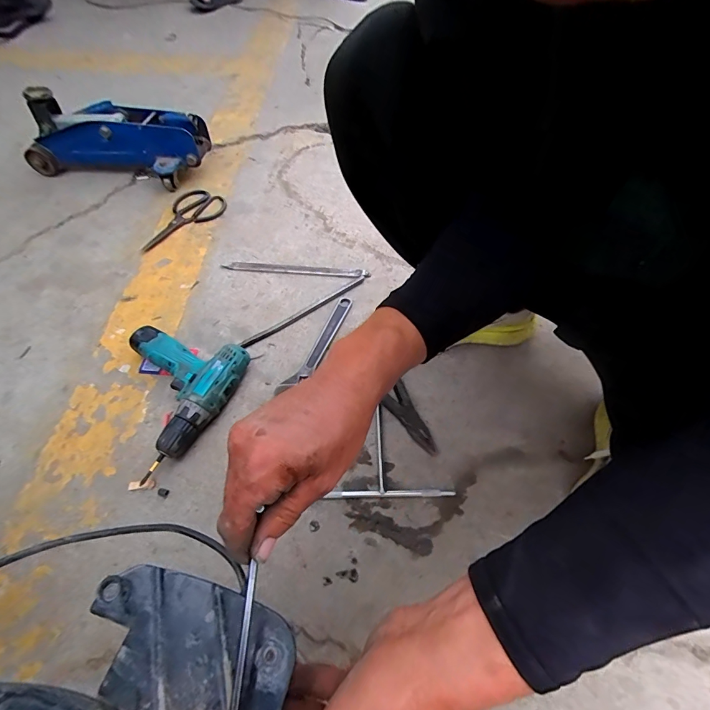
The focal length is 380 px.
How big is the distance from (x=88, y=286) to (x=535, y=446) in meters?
0.818

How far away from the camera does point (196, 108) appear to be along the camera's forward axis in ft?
3.816

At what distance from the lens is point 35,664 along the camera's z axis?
40.7 centimetres

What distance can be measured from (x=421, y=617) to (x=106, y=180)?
107.1cm

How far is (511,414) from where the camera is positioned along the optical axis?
0.586 metres

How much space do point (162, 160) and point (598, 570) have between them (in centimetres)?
100.9

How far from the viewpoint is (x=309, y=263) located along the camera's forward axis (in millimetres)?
768

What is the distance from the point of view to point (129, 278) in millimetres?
729

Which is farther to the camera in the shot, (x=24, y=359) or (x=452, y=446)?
(x=24, y=359)

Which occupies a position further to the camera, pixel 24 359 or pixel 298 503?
pixel 24 359

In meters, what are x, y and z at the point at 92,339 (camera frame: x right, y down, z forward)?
(-0.449, -0.027, 0.648)

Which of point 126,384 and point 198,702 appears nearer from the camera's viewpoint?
point 198,702

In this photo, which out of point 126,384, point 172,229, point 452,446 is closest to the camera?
point 452,446

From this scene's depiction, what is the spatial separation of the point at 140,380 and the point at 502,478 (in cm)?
57.1

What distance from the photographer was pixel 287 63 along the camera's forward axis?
4.321 feet

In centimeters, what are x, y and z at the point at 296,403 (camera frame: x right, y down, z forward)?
(-3.8, 3.1, 24.3)

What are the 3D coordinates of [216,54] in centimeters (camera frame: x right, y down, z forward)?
(-48.8, -105.9, 133.3)

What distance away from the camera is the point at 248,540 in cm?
22.5

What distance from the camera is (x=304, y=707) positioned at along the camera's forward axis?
9.26 inches

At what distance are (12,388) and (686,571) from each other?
2.656ft

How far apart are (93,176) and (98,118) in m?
0.133

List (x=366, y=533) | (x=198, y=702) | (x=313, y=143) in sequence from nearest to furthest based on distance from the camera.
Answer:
1. (x=198, y=702)
2. (x=366, y=533)
3. (x=313, y=143)

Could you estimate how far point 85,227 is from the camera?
803 millimetres
